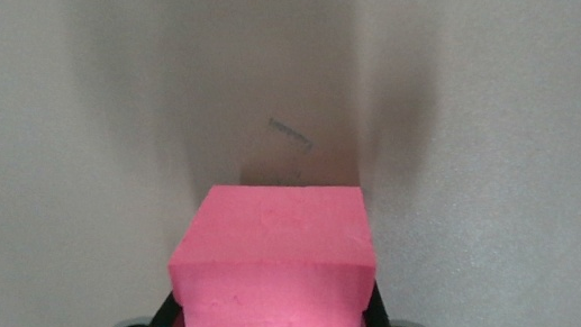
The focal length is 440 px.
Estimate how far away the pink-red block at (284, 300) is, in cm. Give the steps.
Actual size ≈ 5.8 cm
Opposite edges: (176, 300), (368, 300)
Apparent size = 368 - 176 = 192 px
Distance = focal length * actual size / apparent size = 440 * 5.8 / 192 = 13.3 cm
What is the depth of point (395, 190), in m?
0.177
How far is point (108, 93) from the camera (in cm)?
18.5
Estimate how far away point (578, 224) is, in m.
0.168
